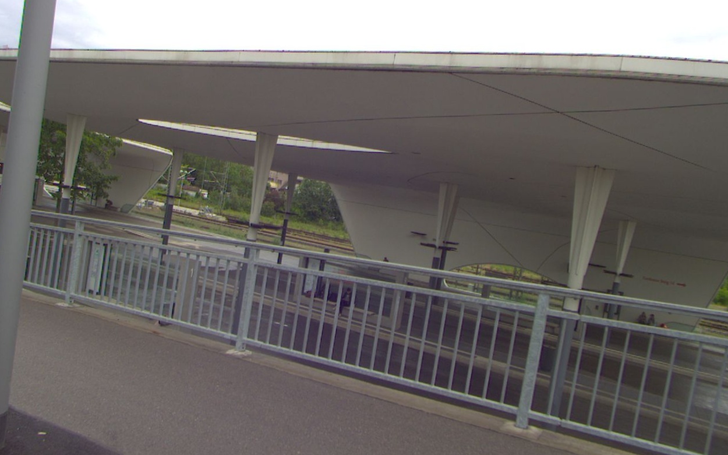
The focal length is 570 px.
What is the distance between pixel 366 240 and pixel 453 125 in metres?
38.4

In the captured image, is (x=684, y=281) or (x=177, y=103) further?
(x=684, y=281)

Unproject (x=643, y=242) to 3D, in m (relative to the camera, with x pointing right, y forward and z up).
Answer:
(18.73, 40.95, -0.95)

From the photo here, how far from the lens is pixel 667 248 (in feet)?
133

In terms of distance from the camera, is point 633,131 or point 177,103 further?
point 177,103

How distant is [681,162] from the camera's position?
11.4 meters

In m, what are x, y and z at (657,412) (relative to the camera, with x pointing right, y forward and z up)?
(9.71, 20.24, -5.97)

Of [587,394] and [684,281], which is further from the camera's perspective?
[684,281]

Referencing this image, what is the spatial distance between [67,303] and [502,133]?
336 inches

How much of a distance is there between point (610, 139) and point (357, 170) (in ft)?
57.8

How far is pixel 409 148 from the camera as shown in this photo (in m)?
15.4

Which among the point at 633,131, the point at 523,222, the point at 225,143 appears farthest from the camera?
the point at 523,222

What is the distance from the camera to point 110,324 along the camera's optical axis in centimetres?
1842

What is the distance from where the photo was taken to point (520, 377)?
2205 centimetres

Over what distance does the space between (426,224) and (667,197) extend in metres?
30.4

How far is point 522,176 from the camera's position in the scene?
17.8 meters

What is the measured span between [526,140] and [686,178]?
397 cm

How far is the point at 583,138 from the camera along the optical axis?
36.4 ft

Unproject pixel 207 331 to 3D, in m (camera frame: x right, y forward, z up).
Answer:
(-5.64, 20.15, -3.61)

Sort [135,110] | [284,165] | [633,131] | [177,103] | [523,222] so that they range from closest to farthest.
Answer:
[633,131], [177,103], [135,110], [284,165], [523,222]

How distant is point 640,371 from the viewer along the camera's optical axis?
27.8 metres

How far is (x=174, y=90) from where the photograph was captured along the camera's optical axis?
46.7 ft

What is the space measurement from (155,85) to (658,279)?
122 ft
